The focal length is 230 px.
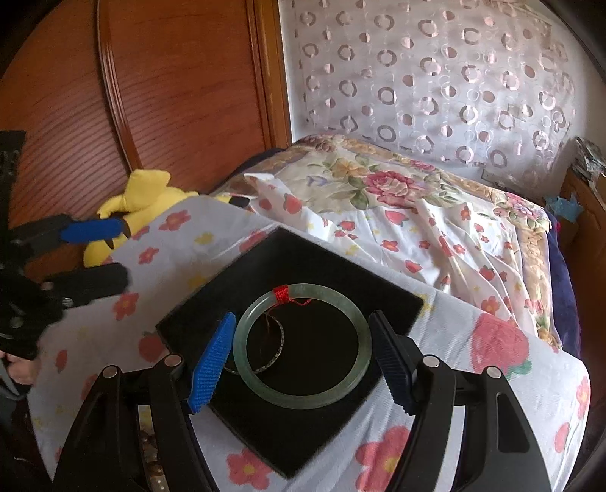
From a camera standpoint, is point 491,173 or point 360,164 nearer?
point 360,164

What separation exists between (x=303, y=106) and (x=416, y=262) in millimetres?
1863

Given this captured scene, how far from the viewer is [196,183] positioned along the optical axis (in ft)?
2.865

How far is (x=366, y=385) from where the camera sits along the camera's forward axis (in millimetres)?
101

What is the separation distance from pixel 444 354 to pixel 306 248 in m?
0.145

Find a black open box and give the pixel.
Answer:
[227, 303]

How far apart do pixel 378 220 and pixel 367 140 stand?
1376 mm

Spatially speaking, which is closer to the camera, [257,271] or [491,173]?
[257,271]

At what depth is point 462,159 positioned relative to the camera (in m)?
1.365

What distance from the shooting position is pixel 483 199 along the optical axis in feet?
2.535

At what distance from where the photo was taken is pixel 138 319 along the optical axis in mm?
200

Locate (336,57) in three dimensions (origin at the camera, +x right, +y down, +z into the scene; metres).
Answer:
(0.274, -1.557, 1.329)

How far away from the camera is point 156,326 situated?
13.0 centimetres

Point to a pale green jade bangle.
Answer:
[303,399]

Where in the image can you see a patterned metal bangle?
(280, 349)

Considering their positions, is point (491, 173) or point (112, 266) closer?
point (112, 266)

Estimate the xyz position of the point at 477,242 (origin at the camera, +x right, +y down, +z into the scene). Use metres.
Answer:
(0.560, -0.039, 0.591)

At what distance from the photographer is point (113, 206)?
464mm

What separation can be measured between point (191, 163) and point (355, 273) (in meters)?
0.898

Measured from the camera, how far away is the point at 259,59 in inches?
31.91
